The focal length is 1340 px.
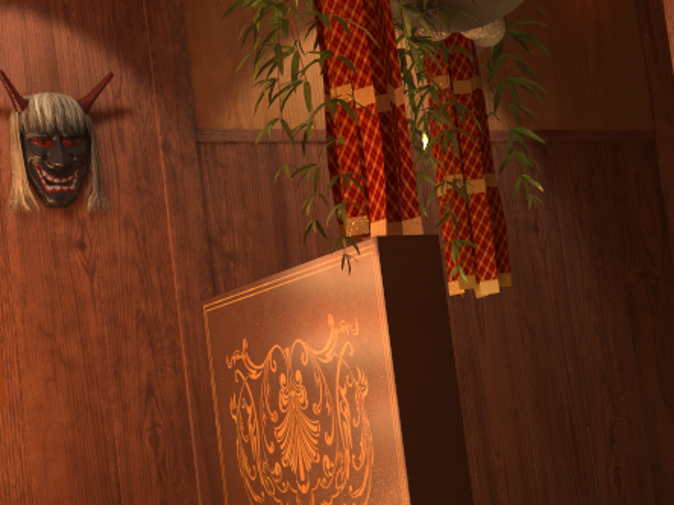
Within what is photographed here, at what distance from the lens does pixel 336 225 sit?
4503 mm

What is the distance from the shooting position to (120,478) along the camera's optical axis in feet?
13.1

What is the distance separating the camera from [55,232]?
4.06m

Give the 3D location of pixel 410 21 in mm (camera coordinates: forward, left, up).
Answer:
(2960, -159, 501)

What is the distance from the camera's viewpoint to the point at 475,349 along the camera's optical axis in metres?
4.66

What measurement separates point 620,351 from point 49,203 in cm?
217

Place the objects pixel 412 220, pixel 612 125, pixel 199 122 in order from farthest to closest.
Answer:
pixel 612 125 → pixel 199 122 → pixel 412 220

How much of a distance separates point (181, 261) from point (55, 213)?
16.5 inches

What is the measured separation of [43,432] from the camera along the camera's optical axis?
3.92 metres

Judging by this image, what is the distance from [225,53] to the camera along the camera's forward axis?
14.5 ft

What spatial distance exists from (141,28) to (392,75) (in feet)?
5.50

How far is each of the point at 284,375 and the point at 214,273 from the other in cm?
136

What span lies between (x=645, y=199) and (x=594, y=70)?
1.72ft

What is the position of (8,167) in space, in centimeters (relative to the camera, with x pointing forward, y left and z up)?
(403, 99, 25)

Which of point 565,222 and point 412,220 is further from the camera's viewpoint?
point 565,222

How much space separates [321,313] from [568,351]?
2.21 metres

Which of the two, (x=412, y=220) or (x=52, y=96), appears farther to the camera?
(x=52, y=96)

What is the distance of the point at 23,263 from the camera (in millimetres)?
3990

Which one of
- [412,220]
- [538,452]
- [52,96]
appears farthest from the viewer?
[538,452]

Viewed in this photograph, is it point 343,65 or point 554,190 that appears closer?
point 343,65

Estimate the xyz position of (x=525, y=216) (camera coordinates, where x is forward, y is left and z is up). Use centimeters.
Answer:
(486, -68, 13)

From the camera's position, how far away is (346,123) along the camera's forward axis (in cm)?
283

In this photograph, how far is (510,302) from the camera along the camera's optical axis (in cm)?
477
